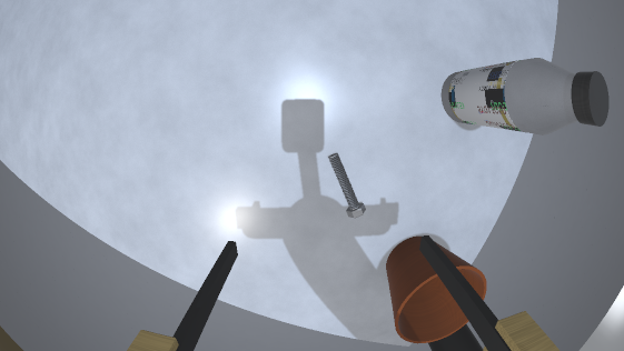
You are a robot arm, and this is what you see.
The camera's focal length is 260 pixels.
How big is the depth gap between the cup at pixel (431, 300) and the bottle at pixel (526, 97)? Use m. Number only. 0.124
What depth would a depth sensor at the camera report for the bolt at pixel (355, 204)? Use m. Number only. 0.236
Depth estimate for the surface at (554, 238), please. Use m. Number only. 1.052
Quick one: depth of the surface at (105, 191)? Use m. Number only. 0.240
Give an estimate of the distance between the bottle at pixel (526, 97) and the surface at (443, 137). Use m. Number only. 0.119
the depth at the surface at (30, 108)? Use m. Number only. 0.207
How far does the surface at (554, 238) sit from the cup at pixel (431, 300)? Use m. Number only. 1.572
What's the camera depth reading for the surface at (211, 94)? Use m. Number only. 0.220
